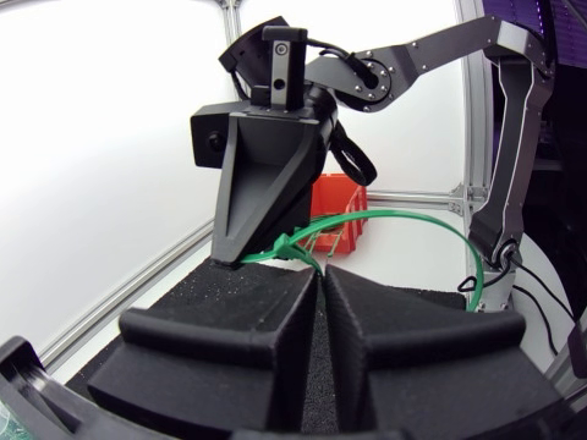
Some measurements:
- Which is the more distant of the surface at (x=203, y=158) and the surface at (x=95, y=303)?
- The surface at (x=95, y=303).
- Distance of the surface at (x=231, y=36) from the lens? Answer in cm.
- 76.9cm.
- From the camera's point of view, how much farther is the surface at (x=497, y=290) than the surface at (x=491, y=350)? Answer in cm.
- 28.8cm.
